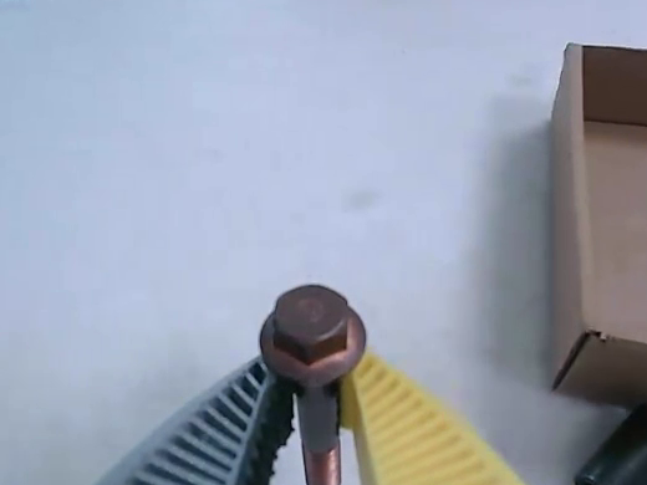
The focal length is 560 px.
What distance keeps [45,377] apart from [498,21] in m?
0.338

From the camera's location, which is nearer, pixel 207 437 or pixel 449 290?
pixel 207 437

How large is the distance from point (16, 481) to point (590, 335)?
20.1cm

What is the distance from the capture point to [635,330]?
0.220 metres

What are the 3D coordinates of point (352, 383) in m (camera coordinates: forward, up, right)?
(0.115, -0.029, 0.006)

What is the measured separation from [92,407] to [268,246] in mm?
104

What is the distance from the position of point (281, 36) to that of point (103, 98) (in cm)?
11.9

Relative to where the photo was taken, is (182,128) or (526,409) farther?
(182,128)

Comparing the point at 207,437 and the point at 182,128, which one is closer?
the point at 207,437

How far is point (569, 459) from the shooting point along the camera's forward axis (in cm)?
20.1

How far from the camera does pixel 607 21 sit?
0.373m

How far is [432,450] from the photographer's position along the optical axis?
9.6 cm

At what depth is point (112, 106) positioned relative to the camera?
0.343 m

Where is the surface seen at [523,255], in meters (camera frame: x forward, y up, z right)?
(0.263, -0.006, 0.094)

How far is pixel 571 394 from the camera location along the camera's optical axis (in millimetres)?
212

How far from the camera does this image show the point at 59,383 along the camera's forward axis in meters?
0.225

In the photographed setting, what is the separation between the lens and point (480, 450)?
9.4 centimetres
